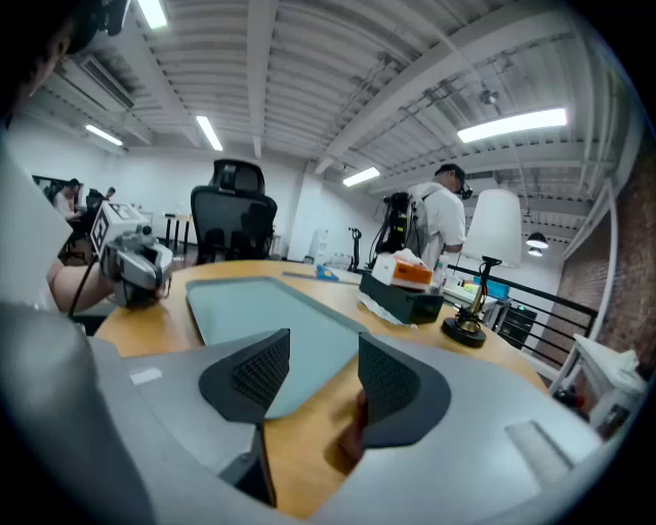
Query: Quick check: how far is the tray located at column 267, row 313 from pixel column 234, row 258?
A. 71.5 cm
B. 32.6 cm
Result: A
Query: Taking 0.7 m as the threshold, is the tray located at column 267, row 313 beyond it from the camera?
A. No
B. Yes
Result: A
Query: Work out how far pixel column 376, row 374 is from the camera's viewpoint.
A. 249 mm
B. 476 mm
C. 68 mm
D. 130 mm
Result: C
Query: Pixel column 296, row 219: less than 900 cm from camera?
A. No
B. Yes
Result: B
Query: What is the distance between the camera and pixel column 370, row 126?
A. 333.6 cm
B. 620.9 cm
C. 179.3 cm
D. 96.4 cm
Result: C
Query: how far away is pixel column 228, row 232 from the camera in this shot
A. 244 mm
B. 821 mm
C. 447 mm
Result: B
